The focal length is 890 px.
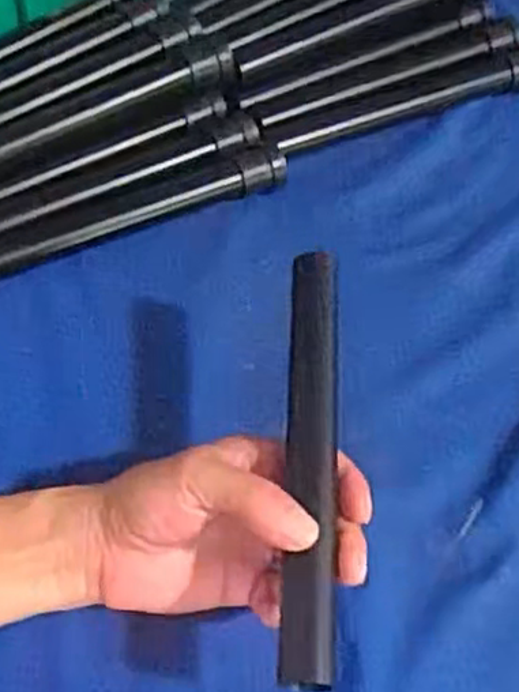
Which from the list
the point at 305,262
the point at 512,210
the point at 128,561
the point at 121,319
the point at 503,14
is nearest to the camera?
the point at 128,561

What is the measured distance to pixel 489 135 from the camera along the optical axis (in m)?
0.69

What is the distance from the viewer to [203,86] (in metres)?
0.64

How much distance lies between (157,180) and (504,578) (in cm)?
33.2

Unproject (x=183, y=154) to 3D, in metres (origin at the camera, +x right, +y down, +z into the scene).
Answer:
(-0.054, -0.133, 0.620)

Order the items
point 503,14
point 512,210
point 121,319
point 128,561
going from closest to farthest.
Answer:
point 128,561 < point 121,319 < point 512,210 < point 503,14

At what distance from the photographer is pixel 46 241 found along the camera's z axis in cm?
57.5

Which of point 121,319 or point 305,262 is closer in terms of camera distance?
point 305,262

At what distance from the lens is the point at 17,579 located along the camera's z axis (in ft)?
1.34

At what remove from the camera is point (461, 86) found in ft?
2.32

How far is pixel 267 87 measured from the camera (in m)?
0.66

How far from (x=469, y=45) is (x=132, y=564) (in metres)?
0.52

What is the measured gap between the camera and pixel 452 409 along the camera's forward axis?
0.55 metres

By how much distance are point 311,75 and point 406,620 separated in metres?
0.41

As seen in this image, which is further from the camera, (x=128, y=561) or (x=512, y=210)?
(x=512, y=210)

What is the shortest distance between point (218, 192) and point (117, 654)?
0.32 meters

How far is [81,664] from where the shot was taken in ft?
1.39

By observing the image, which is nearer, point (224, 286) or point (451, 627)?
point (451, 627)

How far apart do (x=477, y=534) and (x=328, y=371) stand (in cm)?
13.2

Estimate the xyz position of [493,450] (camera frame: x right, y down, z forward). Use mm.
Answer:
(136, 61, 536)

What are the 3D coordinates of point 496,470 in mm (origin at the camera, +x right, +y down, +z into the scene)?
(135, 72, 526)

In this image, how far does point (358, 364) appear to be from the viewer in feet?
1.82

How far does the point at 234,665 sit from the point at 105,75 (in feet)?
1.32
